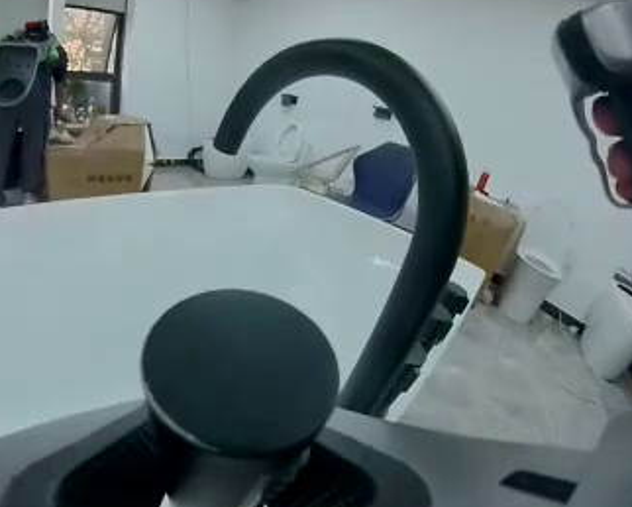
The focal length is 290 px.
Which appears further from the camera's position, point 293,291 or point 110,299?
point 293,291

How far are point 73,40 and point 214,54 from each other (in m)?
1.81

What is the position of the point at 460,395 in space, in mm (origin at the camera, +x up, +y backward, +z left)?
(-665, -1392, -730)

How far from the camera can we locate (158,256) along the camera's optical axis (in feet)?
2.37

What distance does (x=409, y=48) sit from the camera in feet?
8.33

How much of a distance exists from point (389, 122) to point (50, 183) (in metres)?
2.97

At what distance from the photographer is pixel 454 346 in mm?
1695

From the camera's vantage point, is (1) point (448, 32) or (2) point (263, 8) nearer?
(1) point (448, 32)

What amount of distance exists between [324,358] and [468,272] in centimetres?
80.7

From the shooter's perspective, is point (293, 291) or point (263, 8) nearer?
point (293, 291)

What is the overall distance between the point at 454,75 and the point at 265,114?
7.039ft

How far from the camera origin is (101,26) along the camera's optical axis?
85.70 inches

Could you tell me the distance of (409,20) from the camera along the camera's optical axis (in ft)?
8.06

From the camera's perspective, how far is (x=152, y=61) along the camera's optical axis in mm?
2727

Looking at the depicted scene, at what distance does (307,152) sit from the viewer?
3272mm

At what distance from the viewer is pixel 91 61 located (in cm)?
228.5

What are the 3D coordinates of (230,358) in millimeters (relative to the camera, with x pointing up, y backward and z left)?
(-30, -77, 22)

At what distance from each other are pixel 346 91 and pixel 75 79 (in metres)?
2.97

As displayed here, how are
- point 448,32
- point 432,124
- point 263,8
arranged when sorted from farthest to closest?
1. point 263,8
2. point 448,32
3. point 432,124

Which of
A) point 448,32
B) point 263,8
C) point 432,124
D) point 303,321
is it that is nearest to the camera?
point 303,321

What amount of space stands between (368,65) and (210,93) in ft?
13.84

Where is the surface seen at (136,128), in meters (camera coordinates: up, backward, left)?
(0.961, -1.801, 1.266)

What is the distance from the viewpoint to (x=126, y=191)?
6.351 feet
